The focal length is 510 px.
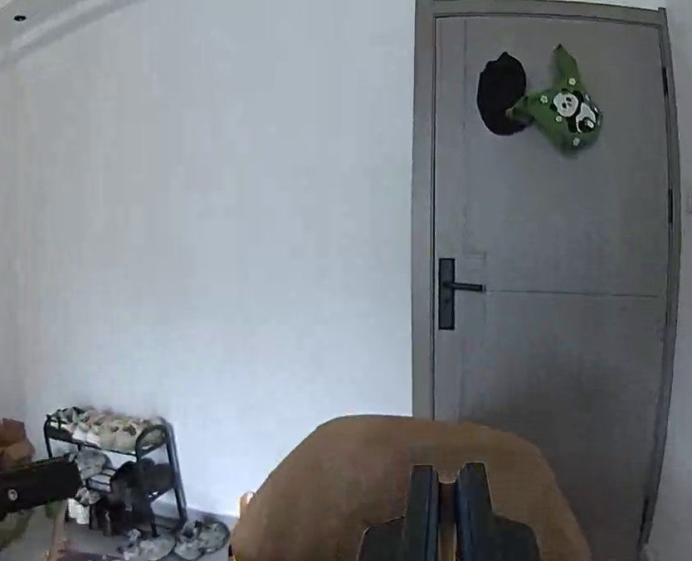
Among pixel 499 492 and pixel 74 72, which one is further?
pixel 74 72

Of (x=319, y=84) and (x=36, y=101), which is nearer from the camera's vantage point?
(x=319, y=84)

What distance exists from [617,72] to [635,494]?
147.4cm

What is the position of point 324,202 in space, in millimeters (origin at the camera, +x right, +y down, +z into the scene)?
(-79, -267, 1744)

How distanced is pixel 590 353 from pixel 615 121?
0.777 meters

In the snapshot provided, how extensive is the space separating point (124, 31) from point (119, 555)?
2198mm

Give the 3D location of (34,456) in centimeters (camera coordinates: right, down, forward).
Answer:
(-175.6, 85.8, 230.7)

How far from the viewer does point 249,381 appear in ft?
6.112

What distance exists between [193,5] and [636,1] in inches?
67.18

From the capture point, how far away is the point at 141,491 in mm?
1757

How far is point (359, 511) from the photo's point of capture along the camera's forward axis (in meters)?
0.679

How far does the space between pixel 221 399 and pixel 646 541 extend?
1.696 meters

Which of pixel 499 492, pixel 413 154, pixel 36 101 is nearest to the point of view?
pixel 499 492

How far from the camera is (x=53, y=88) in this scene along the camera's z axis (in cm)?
214.4

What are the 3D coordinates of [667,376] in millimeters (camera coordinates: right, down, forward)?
(1047, 296, 1417)

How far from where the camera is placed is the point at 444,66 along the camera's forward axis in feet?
5.226

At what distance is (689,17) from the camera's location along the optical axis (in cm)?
117.0

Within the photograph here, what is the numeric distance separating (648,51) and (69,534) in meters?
2.942

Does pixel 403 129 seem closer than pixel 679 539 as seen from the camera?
No

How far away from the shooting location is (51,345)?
2.194 m

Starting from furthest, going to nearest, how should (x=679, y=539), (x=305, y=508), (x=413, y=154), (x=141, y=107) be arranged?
(x=141, y=107) → (x=413, y=154) → (x=679, y=539) → (x=305, y=508)

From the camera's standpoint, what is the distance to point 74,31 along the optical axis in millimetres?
2105

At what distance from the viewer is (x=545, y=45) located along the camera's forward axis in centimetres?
149.1
